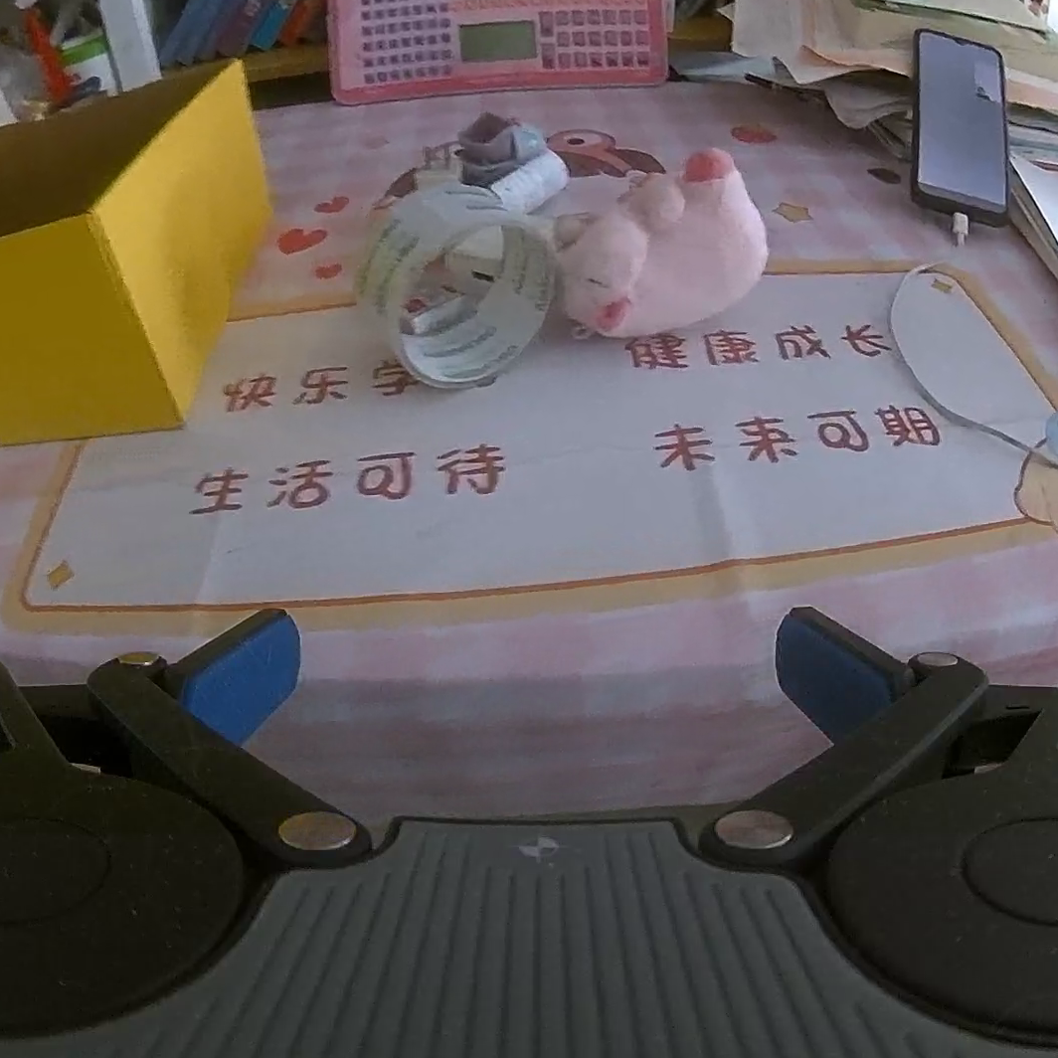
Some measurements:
Suppose the pink plush pig leans over sideways onto the phone. Which side of the pink plush pig should be propped, right or left, camera's view?
right
In the camera image, the phone is absent from which side of the pink plush pig: left or right?
left
